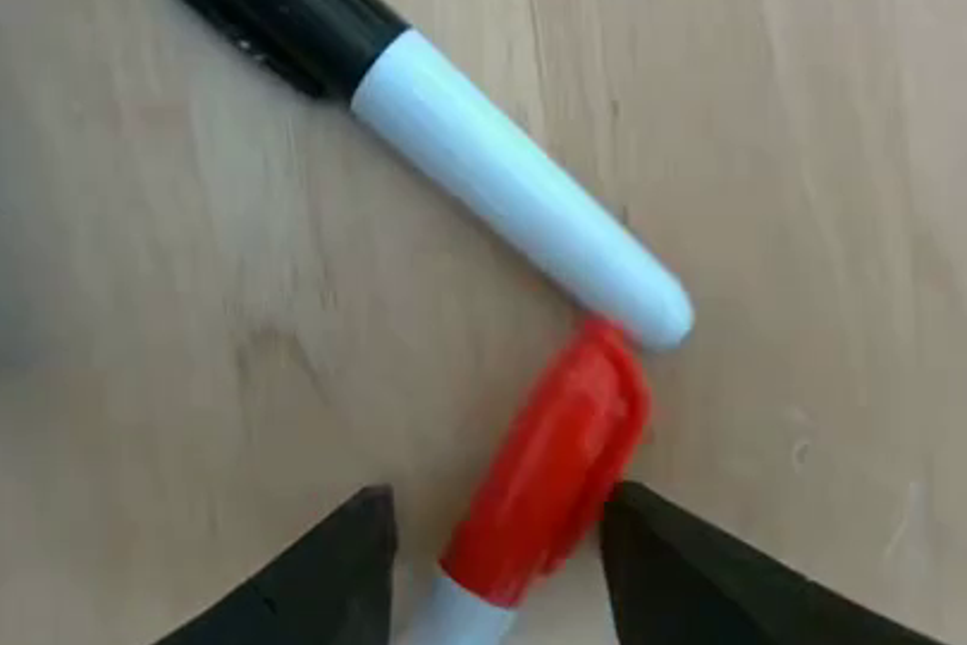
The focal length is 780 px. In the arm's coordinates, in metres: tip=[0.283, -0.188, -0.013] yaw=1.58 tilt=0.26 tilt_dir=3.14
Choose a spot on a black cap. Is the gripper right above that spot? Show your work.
Black cap: pixel (299, 15)
Spot straight below the gripper: (489, 512)
Offset right in the picture ≈ -0.023 m
Offset up in the picture ≈ 0.061 m
Picture right, in the arm's axes = (cos(yaw), sin(yaw)) = (cos(1.58), sin(1.58)) = (-0.009, 1.000)
Picture up, in the arm's axes = (-sin(yaw), cos(yaw)) = (-1.000, -0.009)
Move = offset right × picture right + offset up × picture up = -0.023 × (-0.009, 1.000) + 0.061 × (-1.000, -0.009) = (-0.061, -0.024) m
Target = tip + move = (0.283, -0.188) + (-0.061, -0.024) = (0.222, -0.212) m
Length of the move = √((-0.061)² + (-0.024)²) = 0.066 m
Lined up (within 0.02 m)? 0.066 ≥ 0.02, so no
